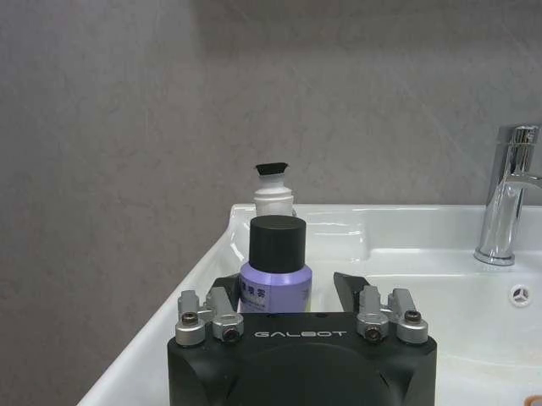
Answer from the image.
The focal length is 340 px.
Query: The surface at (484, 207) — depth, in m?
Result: Approximately 0.513 m
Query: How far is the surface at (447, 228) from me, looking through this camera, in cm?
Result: Approximately 51.1 cm
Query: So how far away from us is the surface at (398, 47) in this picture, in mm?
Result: Approximately 496 mm
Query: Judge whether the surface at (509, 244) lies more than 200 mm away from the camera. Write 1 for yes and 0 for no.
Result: 1
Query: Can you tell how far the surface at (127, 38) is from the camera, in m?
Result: Approximately 0.528 m
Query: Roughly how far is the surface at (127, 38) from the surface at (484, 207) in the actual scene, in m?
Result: Approximately 0.627 m
